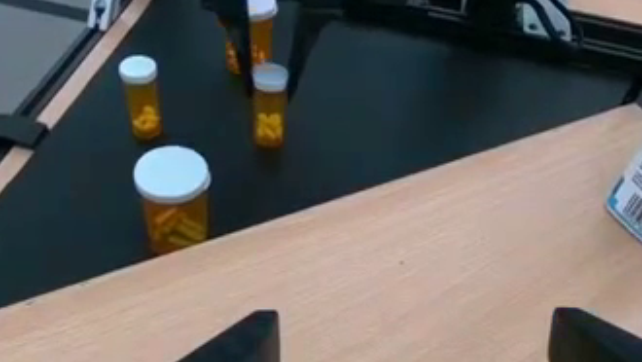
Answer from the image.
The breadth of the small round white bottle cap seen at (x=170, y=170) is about 46 millimetres.
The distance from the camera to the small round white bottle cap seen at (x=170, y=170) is 392 millimetres.
